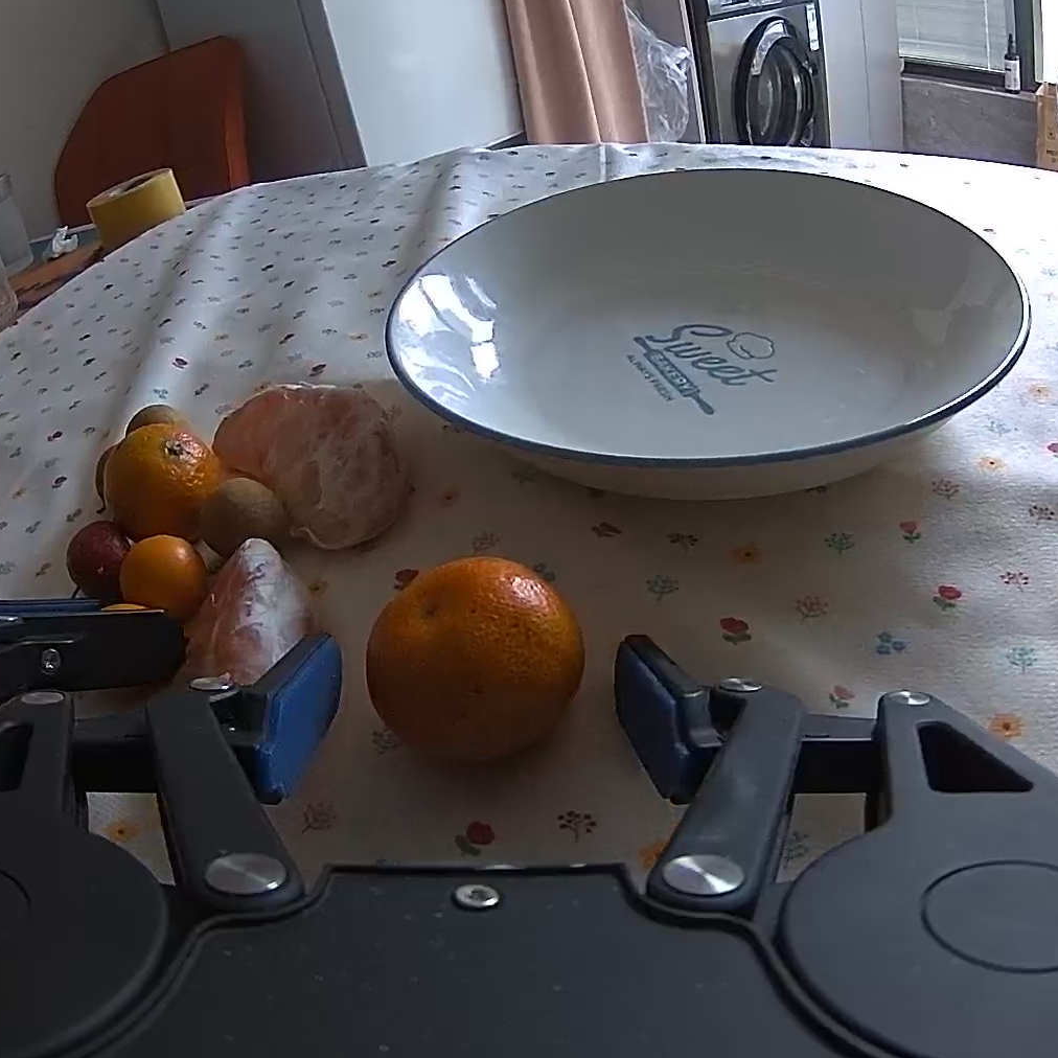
In this image, is the small orange at (473, 657) narrower than 3 centimetres? no
Can you see whether the white bowl at (705, 330) or the yellow tape roll at (147, 199) is farther from the camera? yellow tape roll
